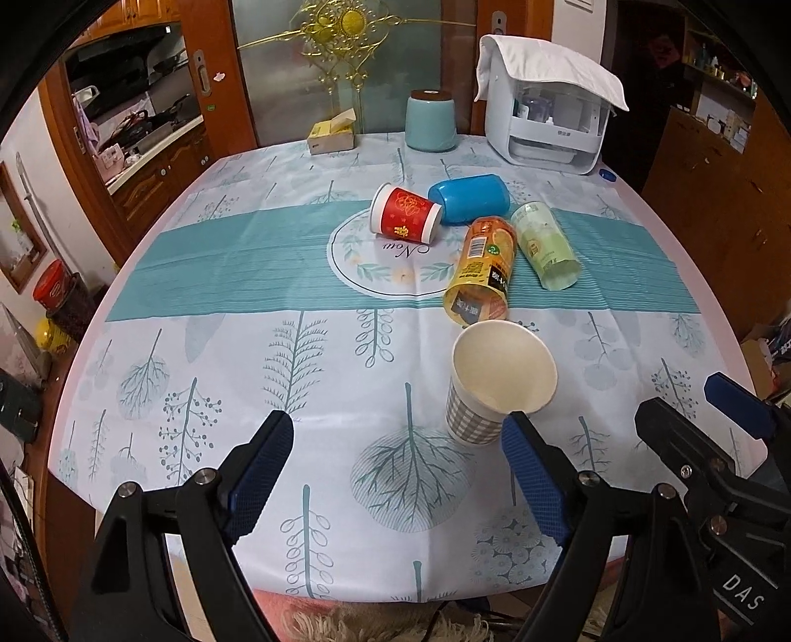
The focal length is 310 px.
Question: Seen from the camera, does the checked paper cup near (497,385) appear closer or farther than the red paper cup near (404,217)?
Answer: Closer

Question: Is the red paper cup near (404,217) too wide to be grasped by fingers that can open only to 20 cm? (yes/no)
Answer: No

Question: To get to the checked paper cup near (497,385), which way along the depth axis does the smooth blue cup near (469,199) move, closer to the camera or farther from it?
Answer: Closer

